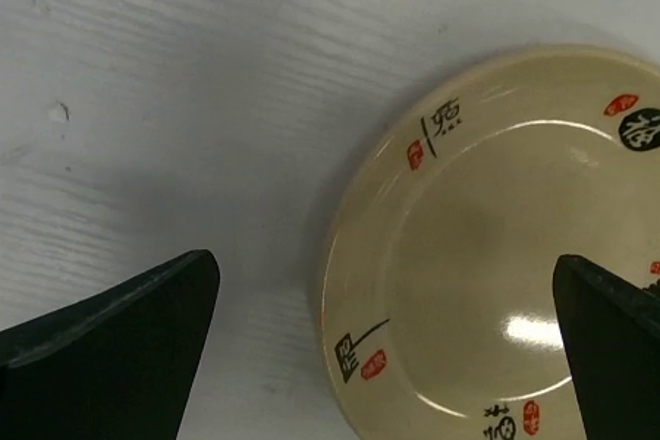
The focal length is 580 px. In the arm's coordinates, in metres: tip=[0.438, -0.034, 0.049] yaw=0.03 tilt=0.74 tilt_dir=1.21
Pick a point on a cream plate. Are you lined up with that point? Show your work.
Cream plate: pixel (563, 150)
Where the gripper would land, going straight down: (362, 238)
Gap right in the image ≈ 0.068 m
Gap up in the image ≈ 0.024 m
Image right, in the arm's axes = (cos(yaw), sin(yaw)) = (cos(0.03), sin(0.03)) = (1.000, 0.030)
Image up, in the arm's axes = (-sin(yaw), cos(yaw)) = (-0.030, 1.000)
Move = gap right × image right + gap up × image up = 0.068 × (1.000, 0.030) + 0.024 × (-0.030, 1.000) = (0.067, 0.026) m
New position = tip + move = (0.438, -0.034) + (0.067, 0.026) = (0.505, -0.008) m
Distance to move = √(0.067² + 0.026²) = 0.072 m
Lined up (within 0.02 m)? 0.072 ≥ 0.02, so no
